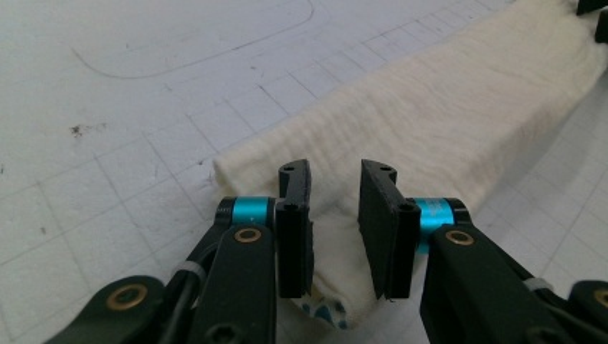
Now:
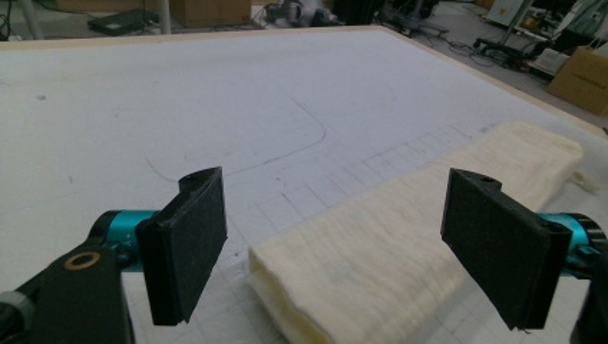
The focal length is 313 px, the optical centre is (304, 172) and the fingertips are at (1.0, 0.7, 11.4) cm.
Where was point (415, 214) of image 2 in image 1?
[434, 104]
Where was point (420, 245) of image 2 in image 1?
[437, 149]
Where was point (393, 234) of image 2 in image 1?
[403, 137]
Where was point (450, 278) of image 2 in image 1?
[479, 184]
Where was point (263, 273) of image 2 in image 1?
[230, 187]
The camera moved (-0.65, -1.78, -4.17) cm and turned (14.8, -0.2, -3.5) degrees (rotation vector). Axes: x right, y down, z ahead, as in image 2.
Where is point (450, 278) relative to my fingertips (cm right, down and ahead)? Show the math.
Same point in image 1: (479, 184)
Lens distortion: small
Without the rotation = (479, 184) rotated by (-14.8, 0.2, 3.5) degrees = (486, 279)
Parallax in x = 486 - 450 = 36 px
Pixels from centre = 486 - 304 = 182 px
Depth = (focal length * move right - pixels from centre * move ahead) / parallax = (313 * (-0.65) - 182 * (-4.17)) / 36 = (-203.45 - (-758.94)) / 36 = 555.49 / 36 = 15.4 cm
Right of the camera = (x - centre x) * depth / focal length = (450 - 304) * 15.4 / 313 = 7.2 cm
Down from the camera = (y - centre y) * depth / focal length = (278 - 172) * 15.4 / 313 = 5.2 cm
Offset = (right, down, depth) - fingertips = (7.2, 5.2, 15.4) - (1.0, 0.7, 11.4) = (6.2, 4.5, 4.0) cm
Between the fingers? no
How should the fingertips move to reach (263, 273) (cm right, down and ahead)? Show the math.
Same point in image 1: (230, 187)
Lens distortion: small
Without the rotation = (230, 187) rotated by (-14.8, 0.2, 3.5) degrees = (224, 266)
Parallax in x = 224 - 263 = -39 px
Pixels from centre = 224 - 304 = -80 px
Depth = (focal length * move right - pixels from centre * move ahead) / parallax = (313 * (-0.65) - (-80) * (-4.17)) / (-39) = (-203.45 - 333.6) / (-39) = -537.05 / (-39) = 13.8 cm
Right of the camera = (x - centre x) * depth / focal length = (263 - 304) * 13.8 / 313 = -1.8 cm
Down from the camera = (y - centre y) * depth / focal length = (273 - 172) * 13.8 / 313 = 4.5 cm
Offset = (right, down, depth) - fingertips = (-1.8, 4.5, 13.8) - (1.0, 0.7, 11.4) = (-2.8, 3.8, 2.4) cm
Between the fingers? no
